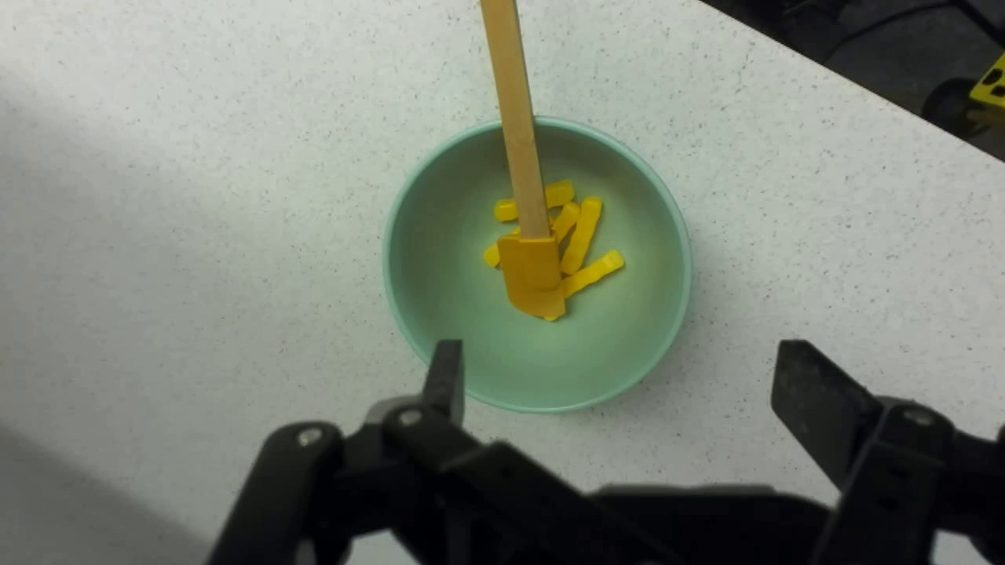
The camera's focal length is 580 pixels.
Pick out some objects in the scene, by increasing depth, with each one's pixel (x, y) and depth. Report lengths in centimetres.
- orange spatula: [530, 264], 35.3 cm
- yellow plastic object: [590, 208], 35.7 cm
- yellow plastic object: [558, 194], 35.7 cm
- yellow plastic object: [569, 215], 36.1 cm
- yellow plastic object: [533, 280], 36.2 cm
- yellow plastic object: [612, 261], 36.5 cm
- green bowl: [612, 333], 36.9 cm

